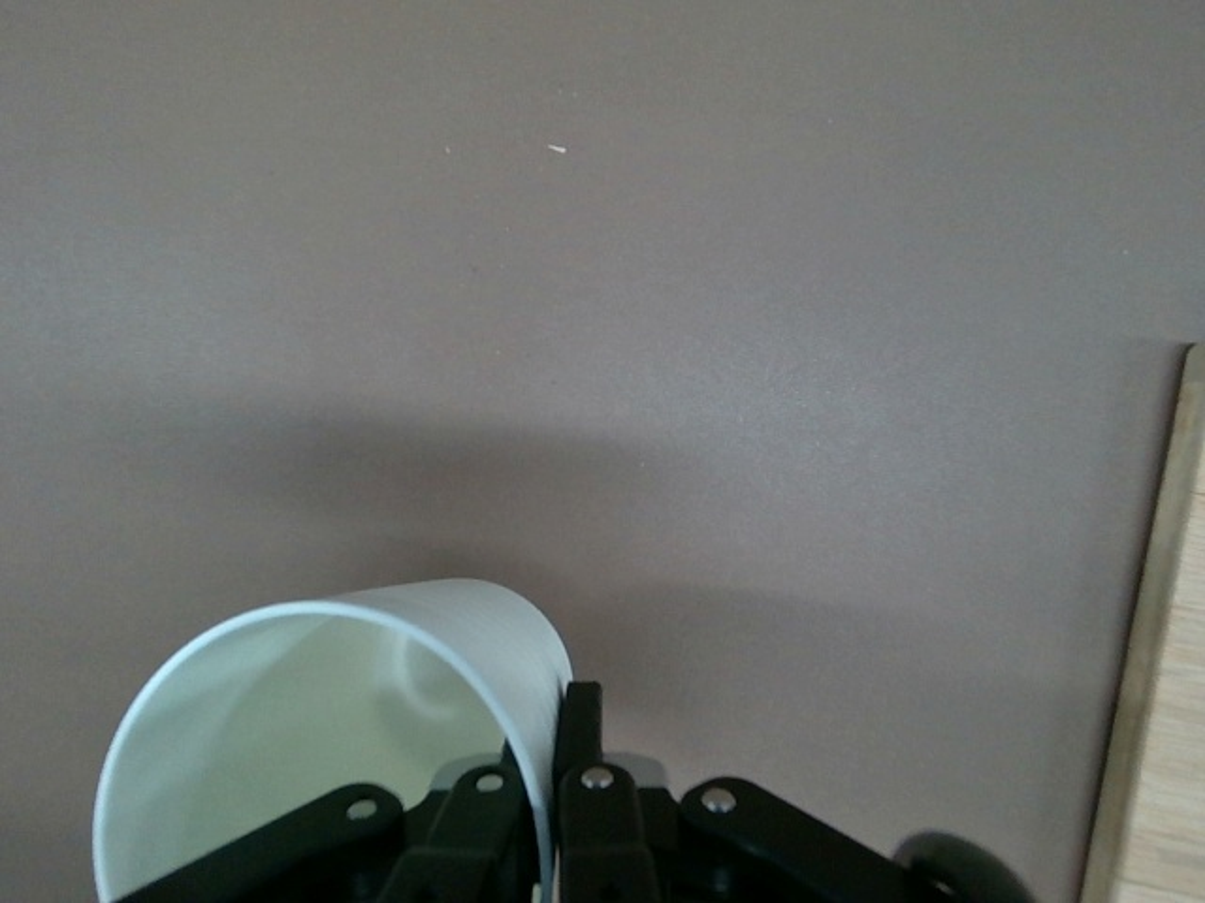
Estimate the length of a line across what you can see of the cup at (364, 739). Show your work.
Actual span ≈ 7.5 cm
Edge pixels: (111, 742), (553, 738)
Span in the image = sqrt((553 - 111)^2 + (742 - 738)^2) = 442 px
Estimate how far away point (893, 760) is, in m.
0.26
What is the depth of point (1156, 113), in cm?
24.8
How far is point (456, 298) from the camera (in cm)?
25.9
